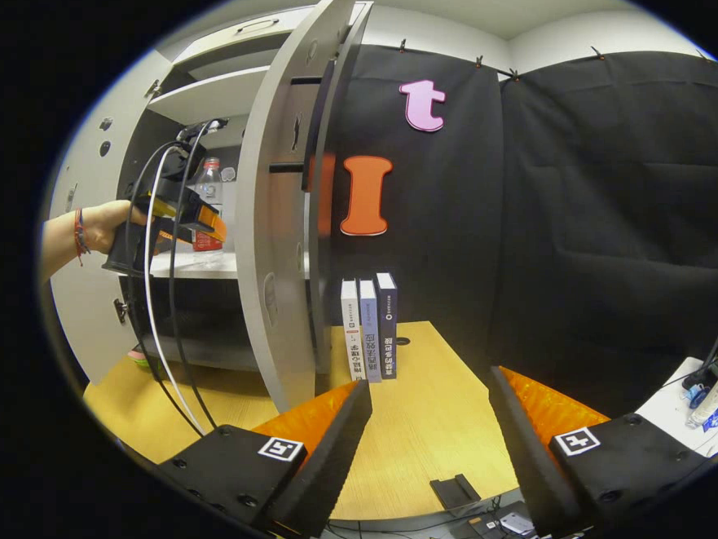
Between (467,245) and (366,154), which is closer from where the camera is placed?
(366,154)

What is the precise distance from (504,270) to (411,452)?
2.952 ft

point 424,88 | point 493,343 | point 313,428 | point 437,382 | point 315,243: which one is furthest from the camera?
point 493,343

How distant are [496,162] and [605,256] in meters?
0.624

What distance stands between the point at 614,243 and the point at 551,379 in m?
0.682

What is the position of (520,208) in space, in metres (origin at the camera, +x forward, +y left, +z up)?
(0.882, -0.643, 0.290)

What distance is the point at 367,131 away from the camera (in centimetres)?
83.2

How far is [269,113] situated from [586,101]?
3.736ft

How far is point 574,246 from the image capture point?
2.272ft

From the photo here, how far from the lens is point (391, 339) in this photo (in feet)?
2.011

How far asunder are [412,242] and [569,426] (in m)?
0.914

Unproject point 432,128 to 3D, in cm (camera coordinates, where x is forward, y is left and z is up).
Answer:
(85.0, -25.2, 62.9)

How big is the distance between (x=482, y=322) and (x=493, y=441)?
2.498 feet

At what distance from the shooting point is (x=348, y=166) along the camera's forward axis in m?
0.841

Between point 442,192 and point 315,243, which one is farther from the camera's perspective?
point 442,192

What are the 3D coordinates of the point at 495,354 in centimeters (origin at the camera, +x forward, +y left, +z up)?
(104.0, -61.8, -46.3)

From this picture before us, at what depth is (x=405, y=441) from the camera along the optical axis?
412mm

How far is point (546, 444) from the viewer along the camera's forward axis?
0.053m

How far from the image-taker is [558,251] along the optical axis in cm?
75.2

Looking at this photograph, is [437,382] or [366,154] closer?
[437,382]

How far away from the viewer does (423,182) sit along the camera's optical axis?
0.897m

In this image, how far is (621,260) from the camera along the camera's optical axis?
0.525 metres

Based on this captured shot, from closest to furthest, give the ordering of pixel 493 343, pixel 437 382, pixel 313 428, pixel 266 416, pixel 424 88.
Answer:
pixel 313 428 → pixel 266 416 → pixel 437 382 → pixel 424 88 → pixel 493 343
